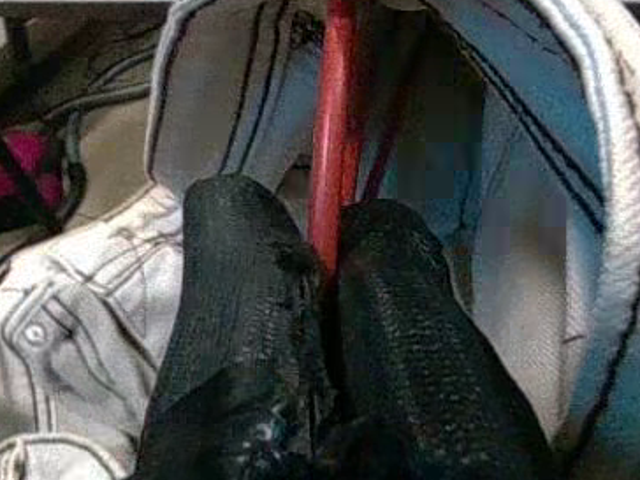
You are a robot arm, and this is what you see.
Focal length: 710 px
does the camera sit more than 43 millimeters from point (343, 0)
Yes.
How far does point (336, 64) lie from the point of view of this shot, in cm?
About 9.1 centimeters.
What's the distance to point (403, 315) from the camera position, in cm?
About 6.8 centimeters.
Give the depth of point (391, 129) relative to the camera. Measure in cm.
About 13.7 centimeters.
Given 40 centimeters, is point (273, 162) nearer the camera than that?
Yes.
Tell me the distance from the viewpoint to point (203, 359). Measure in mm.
About 62 millimeters.
